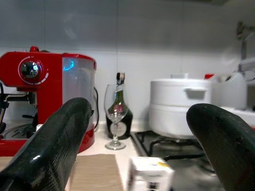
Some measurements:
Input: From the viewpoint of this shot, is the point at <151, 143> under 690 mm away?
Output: yep
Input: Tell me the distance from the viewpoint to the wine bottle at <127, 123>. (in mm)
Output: 558
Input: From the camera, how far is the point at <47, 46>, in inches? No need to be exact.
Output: 24
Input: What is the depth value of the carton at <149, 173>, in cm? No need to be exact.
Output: 19
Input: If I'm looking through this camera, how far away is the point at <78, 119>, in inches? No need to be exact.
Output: 3
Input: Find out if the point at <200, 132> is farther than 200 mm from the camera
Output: nope
